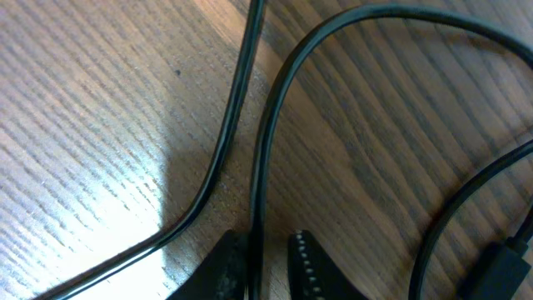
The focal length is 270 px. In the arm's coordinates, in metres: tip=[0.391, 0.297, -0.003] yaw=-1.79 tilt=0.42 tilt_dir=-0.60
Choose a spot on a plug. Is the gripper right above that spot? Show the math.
Plug: at (498, 273)
Going straight down, the gripper lands at: (264, 241)
Error right in the picture ≈ 0.098 m
Error up in the picture ≈ -0.017 m
Picture right, in the arm's axes = (cos(yaw), sin(yaw)) = (cos(-1.79), sin(-1.79)) = (-0.217, -0.976)
Picture up, in the arm's axes = (-sin(yaw), cos(yaw)) = (0.976, -0.217)
Move = error right · picture right + error up · picture up = 0.098 · (-0.217, -0.976) + (-0.017) · (0.976, -0.217) = (-0.038, -0.092) m
Target = tip + move = (0.391, 0.297) + (-0.038, -0.092) = (0.353, 0.205) m
Distance to move = √((-0.038)² + (-0.092)²) = 0.100 m
Lined up (within 0.02 m)? 0.100 ≥ 0.02, so no
